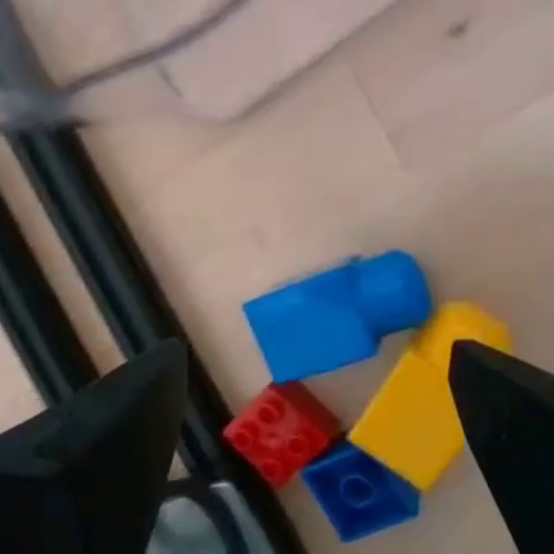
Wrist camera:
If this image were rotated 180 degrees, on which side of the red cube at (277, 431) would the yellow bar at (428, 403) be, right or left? Left
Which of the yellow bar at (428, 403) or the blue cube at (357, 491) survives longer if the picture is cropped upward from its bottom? The yellow bar
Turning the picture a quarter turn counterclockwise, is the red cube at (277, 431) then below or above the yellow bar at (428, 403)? Below
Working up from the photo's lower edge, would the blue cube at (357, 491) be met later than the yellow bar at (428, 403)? No
